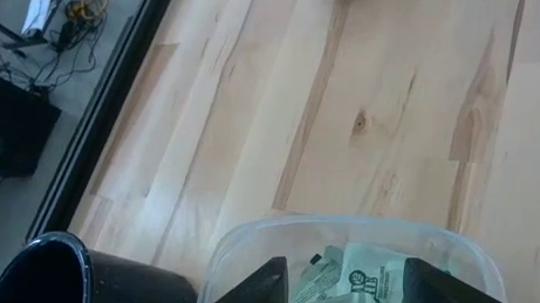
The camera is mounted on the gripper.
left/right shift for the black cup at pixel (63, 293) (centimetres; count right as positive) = -16.9
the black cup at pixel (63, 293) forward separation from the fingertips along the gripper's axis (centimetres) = 11.0
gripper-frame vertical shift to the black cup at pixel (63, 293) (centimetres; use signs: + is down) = 7.7
